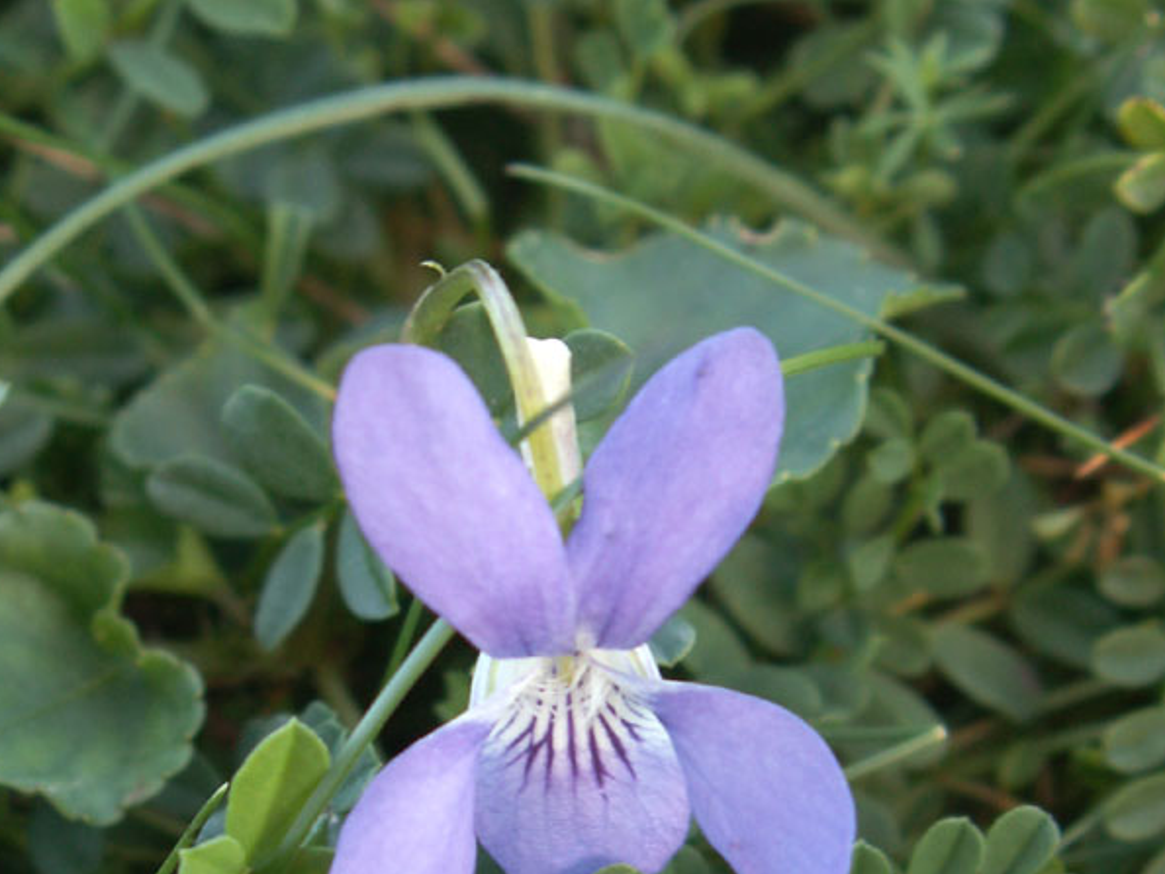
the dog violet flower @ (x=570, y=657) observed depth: 3.6 inches
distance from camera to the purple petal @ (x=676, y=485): 3.3 inches
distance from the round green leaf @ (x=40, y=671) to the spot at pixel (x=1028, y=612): 1.8 inches
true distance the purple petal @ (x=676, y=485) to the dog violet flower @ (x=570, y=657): 0.4 inches
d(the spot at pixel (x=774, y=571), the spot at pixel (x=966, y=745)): 0.5 inches
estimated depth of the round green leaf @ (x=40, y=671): 4.3 inches
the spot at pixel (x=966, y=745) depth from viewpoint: 4.7 inches
